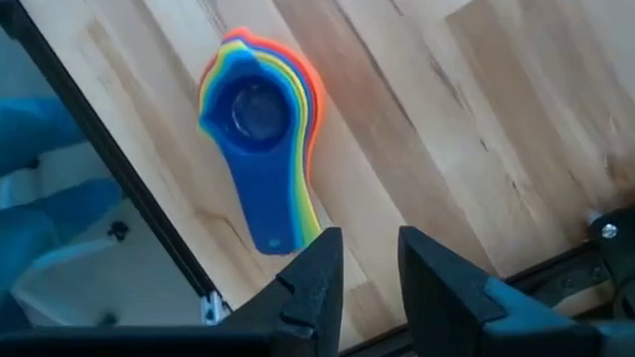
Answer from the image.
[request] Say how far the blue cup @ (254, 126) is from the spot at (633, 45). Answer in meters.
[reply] Best guess: 0.26 meters.
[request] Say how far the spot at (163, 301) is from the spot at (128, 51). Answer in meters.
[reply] Best guess: 1.22 meters.
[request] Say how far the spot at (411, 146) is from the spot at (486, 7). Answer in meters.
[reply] Best guess: 0.11 meters.
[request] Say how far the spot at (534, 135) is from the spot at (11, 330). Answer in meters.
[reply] Best guess: 1.26 meters.
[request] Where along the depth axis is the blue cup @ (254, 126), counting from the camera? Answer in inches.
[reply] I'd estimate 10 inches.
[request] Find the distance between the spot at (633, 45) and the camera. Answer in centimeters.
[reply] 26 centimeters from the camera.
